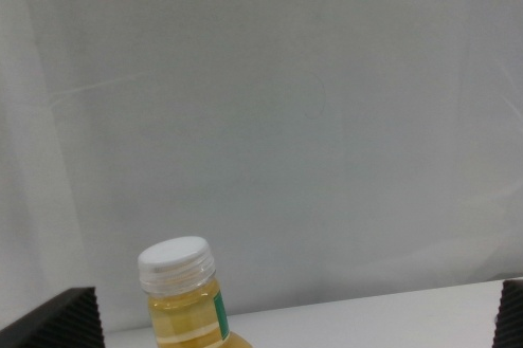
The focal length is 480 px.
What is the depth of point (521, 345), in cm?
10.8
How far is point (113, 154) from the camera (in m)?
0.553
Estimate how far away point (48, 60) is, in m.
0.520
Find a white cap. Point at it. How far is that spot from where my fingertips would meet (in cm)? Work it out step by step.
Where the fingertips would meet: pixel (306, 321), depth ≈ 11.9 cm
White cap: pixel (176, 266), depth ≈ 23.8 cm
Forward = object depth - fingertip depth = 23.8 - 11.9 = 11.9 cm
Right of the fingertips ≈ -5.7 cm
Down from the fingertips ≈ 0.5 cm
Straight-line distance = sqrt(forward^2 + right^2 + down^2) = sqrt(11.9^2 + (-5.7)^2 + 0.5^2) = 13.2 cm
